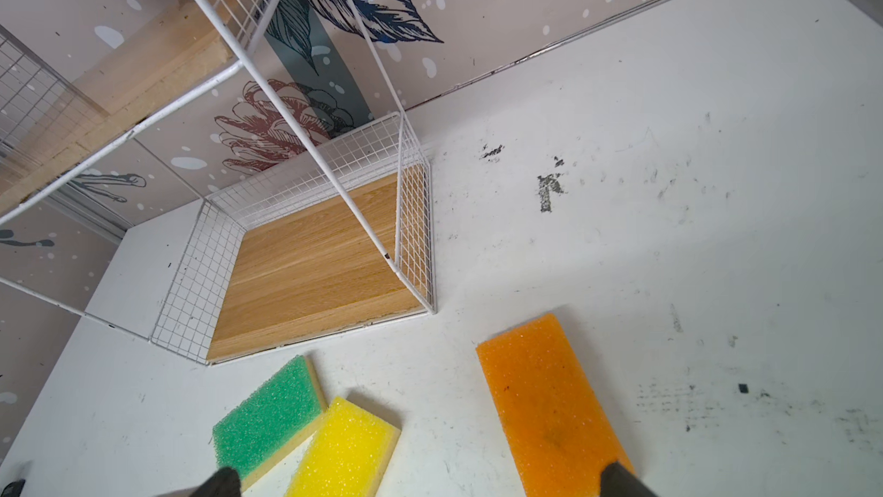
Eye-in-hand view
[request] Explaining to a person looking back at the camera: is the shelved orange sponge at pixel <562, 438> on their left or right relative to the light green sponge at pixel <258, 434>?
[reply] left
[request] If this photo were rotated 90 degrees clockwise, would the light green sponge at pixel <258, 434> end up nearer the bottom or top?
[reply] top
